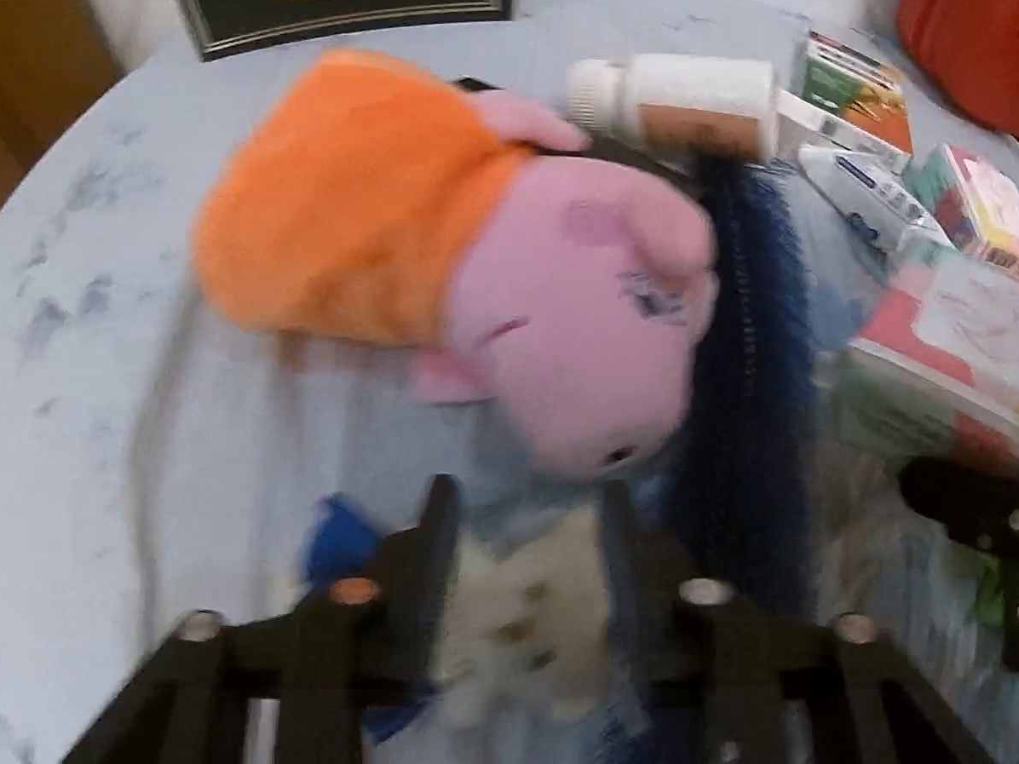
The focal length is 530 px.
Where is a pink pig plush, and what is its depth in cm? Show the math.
Pixel: (579, 300)
Opposite edges: (469, 247), (690, 377)
Size in the image = √((690 − 469)² + (377 − 247)²) = 256 px
True size ≈ 7.3 cm
Depth = focal length × true size / size in the image = 530 × 7.3 / 256 = 15.1 cm
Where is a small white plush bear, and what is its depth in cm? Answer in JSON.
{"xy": [523, 626], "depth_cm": 15.2}
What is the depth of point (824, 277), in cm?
21.9
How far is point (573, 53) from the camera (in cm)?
31.0
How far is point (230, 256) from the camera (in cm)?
15.5
